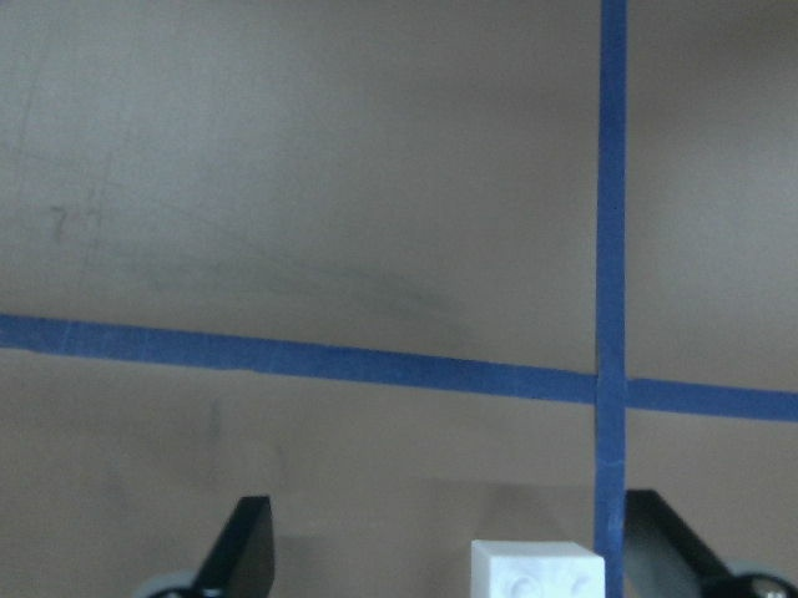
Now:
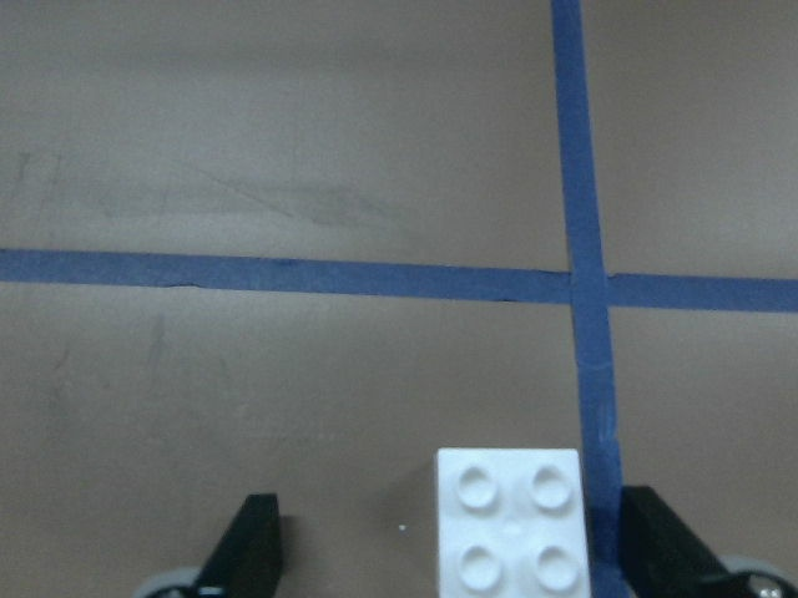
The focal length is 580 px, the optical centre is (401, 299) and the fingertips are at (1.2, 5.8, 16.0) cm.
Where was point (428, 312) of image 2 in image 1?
[468, 405]
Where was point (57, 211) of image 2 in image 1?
[102, 279]
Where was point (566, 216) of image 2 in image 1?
[598, 319]
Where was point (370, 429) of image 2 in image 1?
[412, 516]
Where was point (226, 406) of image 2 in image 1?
[283, 493]
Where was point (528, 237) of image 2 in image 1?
[562, 338]
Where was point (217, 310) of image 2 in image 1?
[273, 396]
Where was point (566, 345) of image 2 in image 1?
[587, 443]
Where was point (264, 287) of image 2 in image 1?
[318, 374]
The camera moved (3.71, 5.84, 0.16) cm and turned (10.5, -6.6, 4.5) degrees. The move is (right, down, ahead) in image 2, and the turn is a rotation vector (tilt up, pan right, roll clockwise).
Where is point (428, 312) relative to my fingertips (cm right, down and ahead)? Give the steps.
Same point in image 1: (468, 405)
Lens distortion: small
Corrected for the turn = (468, 405) rotated by (-10.5, 6.6, -4.5) degrees = (556, 515)
Disparity in y = 515 - 312 = 203 px
Pixels from centre = 515 - 299 = 216 px
Depth = (focal length × move down - pixels from centre × move ahead) / disparity = (580 × 5.84 - 216 × 0.16) / 203 = (3387.2 - 34.56) / 203 = 3352.64 / 203 = 16.5 cm
Right of the camera = (x - centre x) × depth / focal length = (428 - 401) × 16.5 / 580 = 0.8 cm
Down from the camera = (y - centre y) × depth / focal length = (312 - 299) × 16.5 / 580 = 0.4 cm
Offset = (right, down, depth) - fingertips = (0.8, 0.4, 16.5) - (1.2, 5.8, 16.0) = (-0.4, -5.4, 0.5) cm
Would closing now pinch that exact spot? no
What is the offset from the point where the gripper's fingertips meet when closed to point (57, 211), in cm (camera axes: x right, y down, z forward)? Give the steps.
Same point in image 1: (102, 279)
Lens distortion: small
Corrected for the turn = (102, 279) rotated by (-10.5, 6.6, -4.5) degrees = (182, 405)
Disparity in y = 405 - 211 = 194 px
Pixels from centre = 405 - 299 = 106 px
Depth = (focal length × move down - pixels from centre × move ahead) / disparity = (580 × 5.84 - 106 × 0.16) / 194 = (3387.2 - 16.96) / 194 = 3370.24 / 194 = 17.4 cm
Right of the camera = (x - centre x) × depth / focal length = (57 - 401) × 17.4 / 580 = -10.3 cm
Down from the camera = (y - centre y) × depth / focal length = (211 - 299) × 17.4 / 580 = -2.6 cm
Offset = (right, down, depth) - fingertips = (-10.3, -2.6, 17.4) - (1.2, 5.8, 16.0) = (-11.5, -8.4, 1.4) cm
Would closing now pinch that exact spot? no
